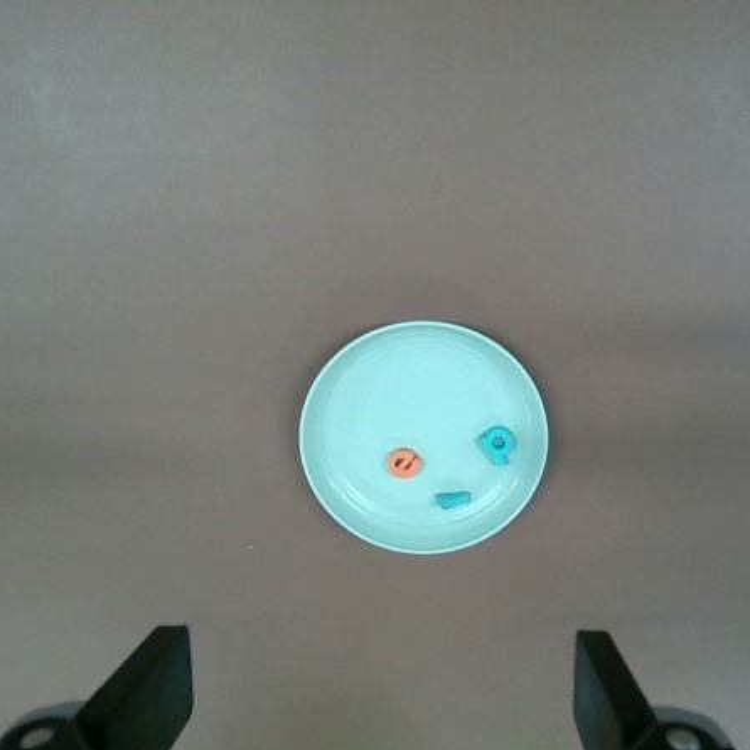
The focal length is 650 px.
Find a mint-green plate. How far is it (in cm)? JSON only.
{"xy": [422, 386], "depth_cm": 52.9}
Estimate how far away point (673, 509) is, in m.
0.567
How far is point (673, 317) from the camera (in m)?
0.516
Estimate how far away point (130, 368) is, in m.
0.527
